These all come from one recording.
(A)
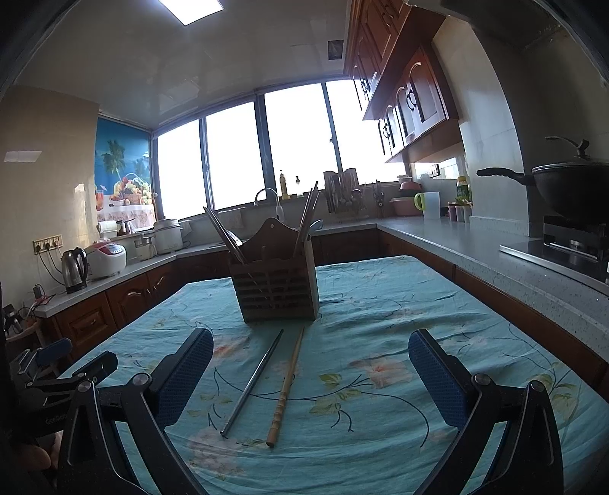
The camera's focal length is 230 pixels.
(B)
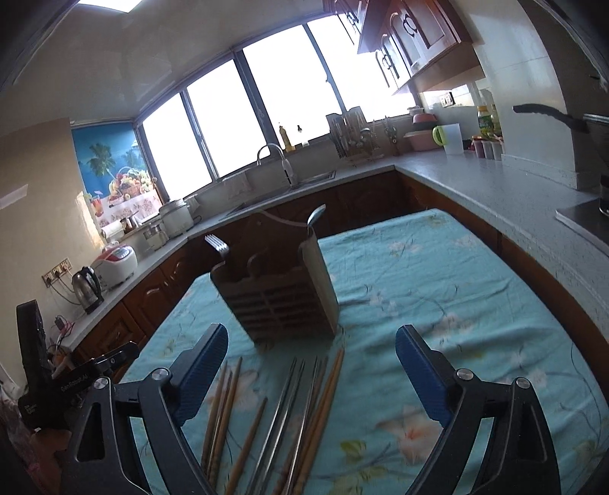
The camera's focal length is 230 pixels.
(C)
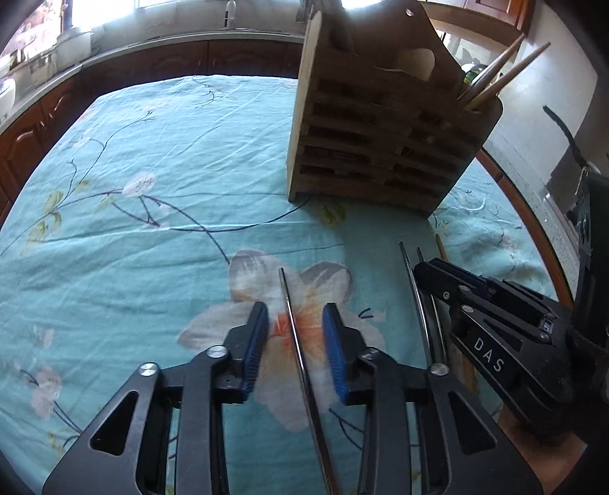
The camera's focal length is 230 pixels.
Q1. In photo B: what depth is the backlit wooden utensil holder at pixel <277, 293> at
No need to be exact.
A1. 29 cm

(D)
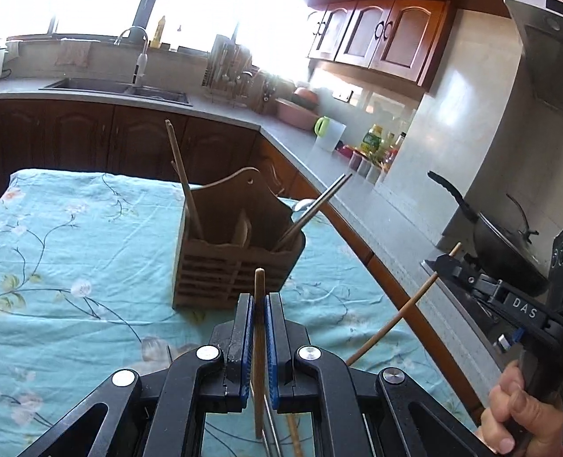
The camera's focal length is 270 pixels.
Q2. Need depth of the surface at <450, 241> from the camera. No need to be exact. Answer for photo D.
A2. 79 cm

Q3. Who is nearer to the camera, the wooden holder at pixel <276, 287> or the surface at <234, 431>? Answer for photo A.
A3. the surface at <234, 431>

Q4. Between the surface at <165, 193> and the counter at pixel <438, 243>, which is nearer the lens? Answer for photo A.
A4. the counter at pixel <438, 243>

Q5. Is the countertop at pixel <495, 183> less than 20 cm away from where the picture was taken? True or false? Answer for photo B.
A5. false

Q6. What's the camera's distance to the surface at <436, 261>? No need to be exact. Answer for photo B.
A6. 37 cm

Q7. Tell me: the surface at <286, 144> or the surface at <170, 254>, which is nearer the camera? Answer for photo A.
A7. the surface at <170, 254>

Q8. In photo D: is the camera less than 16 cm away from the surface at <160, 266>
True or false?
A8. false

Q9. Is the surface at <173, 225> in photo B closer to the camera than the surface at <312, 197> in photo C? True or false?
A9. false

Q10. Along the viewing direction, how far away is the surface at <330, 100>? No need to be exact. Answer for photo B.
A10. 158 cm

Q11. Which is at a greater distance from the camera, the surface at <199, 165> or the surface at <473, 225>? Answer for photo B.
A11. the surface at <199, 165>

